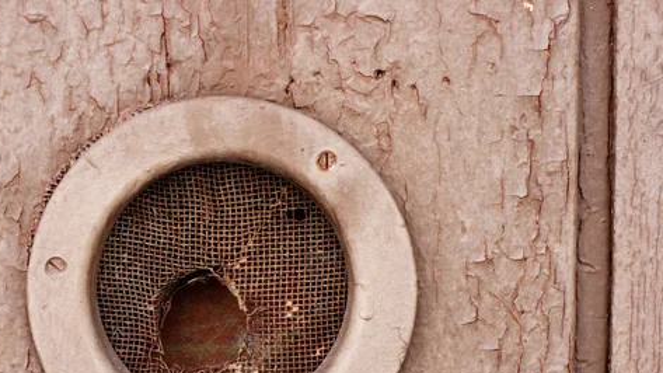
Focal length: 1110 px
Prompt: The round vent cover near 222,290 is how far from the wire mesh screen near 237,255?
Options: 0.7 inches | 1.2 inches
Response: 0.7 inches

